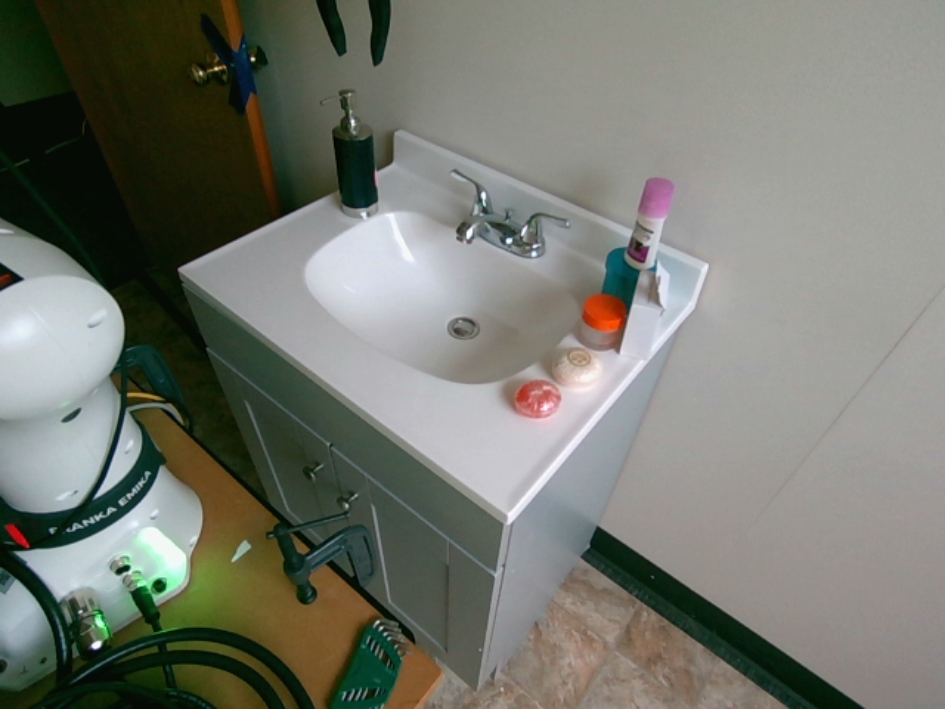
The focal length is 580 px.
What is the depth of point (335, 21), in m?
0.85
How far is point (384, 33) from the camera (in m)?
0.84
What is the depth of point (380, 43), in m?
0.84
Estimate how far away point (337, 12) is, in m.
0.85
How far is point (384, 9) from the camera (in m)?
0.81
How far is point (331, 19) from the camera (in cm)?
84.3
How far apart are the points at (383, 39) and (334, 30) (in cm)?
7.8
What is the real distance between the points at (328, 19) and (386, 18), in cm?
9.1
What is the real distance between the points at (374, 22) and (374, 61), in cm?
5.4
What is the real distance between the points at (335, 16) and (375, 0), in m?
0.09
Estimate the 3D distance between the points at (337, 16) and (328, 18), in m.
0.02
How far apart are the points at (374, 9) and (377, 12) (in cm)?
0.5
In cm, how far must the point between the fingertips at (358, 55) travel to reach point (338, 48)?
3.3
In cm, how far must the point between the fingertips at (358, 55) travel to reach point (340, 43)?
3.4
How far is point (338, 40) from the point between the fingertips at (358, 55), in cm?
3.5
